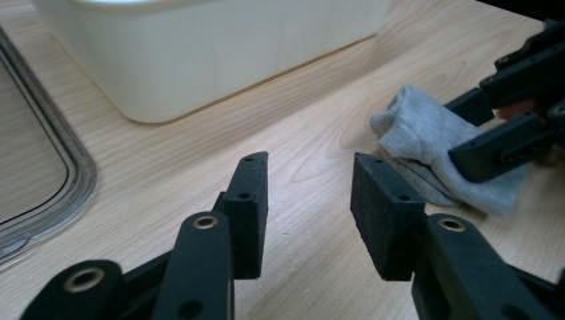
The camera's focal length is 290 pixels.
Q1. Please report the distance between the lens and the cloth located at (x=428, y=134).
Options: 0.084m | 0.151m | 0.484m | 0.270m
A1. 0.151m

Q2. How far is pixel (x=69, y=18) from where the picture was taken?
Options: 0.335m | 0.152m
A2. 0.152m

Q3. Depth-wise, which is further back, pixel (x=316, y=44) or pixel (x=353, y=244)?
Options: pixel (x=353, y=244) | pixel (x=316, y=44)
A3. pixel (x=316, y=44)

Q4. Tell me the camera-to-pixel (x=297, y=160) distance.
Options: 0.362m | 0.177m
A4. 0.177m

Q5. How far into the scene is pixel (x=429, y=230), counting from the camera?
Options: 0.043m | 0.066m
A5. 0.066m

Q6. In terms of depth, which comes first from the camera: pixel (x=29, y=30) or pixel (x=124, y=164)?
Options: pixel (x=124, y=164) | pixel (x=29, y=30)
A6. pixel (x=124, y=164)

